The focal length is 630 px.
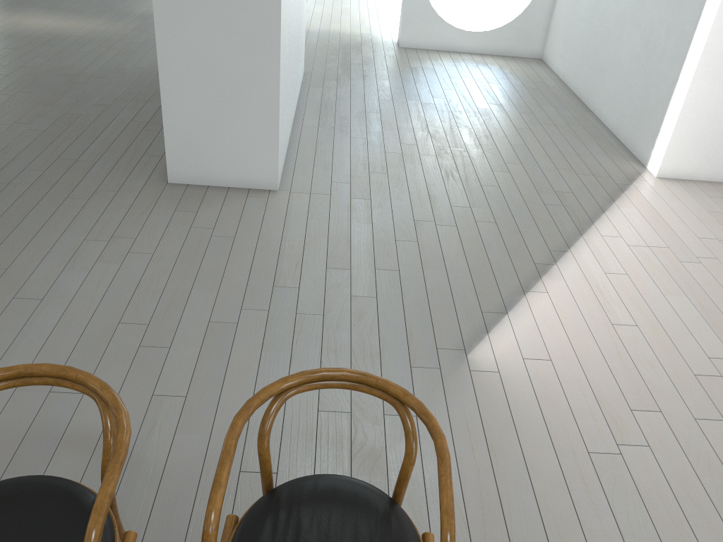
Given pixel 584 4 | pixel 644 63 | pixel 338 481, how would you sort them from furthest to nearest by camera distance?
pixel 584 4, pixel 644 63, pixel 338 481

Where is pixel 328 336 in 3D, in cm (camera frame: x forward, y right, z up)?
(287, -15, -38)

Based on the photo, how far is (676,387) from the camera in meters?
2.77

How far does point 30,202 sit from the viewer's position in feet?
12.0

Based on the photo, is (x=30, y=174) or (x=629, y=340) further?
(x=30, y=174)

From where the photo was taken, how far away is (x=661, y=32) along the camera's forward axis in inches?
190

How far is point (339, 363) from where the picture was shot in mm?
2715

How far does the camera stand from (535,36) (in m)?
7.47

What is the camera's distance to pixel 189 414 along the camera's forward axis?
94.6 inches

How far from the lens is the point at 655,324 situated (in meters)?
3.16

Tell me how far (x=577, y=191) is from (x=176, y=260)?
279 cm

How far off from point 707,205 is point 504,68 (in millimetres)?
3312

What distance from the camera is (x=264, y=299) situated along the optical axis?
3.06 metres

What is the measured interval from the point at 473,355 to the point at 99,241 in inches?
81.2

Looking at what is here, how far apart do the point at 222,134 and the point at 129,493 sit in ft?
7.65

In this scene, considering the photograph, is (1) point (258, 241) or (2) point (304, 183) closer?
(1) point (258, 241)

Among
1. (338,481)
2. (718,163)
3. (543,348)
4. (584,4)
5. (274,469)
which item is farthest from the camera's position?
(584,4)

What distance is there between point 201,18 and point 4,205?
1.56 meters

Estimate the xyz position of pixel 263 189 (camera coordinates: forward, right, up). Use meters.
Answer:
(4.05, -0.64, 0.41)

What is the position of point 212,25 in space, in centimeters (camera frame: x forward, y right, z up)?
(350, -83, 127)

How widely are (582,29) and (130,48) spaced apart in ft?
15.3

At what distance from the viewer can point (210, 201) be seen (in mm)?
3854
